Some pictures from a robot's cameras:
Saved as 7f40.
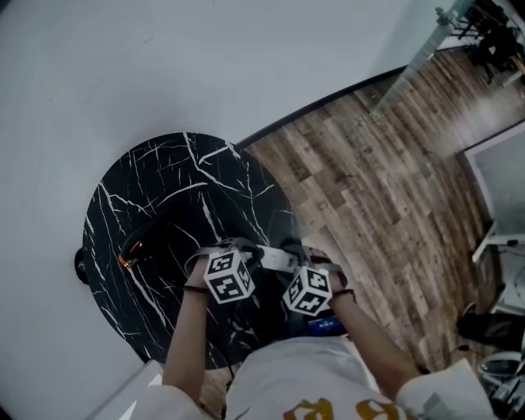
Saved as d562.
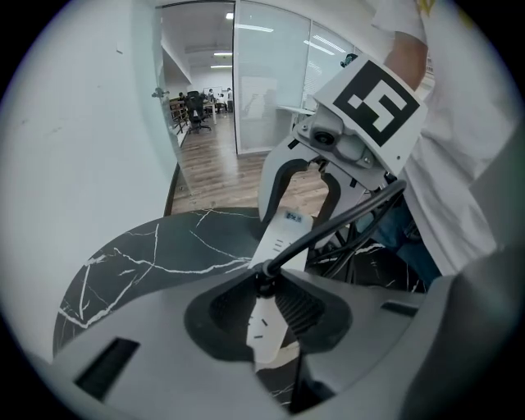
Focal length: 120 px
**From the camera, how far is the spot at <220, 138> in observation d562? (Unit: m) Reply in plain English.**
Depth: 2.45 m.

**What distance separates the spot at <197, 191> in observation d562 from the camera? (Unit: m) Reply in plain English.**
1.32 m from the camera.

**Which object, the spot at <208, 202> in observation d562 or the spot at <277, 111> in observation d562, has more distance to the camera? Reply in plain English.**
The spot at <277, 111> in observation d562 is deeper.

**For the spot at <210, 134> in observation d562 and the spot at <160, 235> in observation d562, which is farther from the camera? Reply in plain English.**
The spot at <210, 134> in observation d562 is deeper.

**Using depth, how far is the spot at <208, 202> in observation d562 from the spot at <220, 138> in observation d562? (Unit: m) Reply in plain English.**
That's roughly 2.00 m.

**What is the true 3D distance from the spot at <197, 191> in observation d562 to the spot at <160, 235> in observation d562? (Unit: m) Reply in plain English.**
Straight line: 1.33 m.

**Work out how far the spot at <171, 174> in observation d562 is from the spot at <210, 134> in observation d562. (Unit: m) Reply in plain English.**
Looks like 2.05 m.

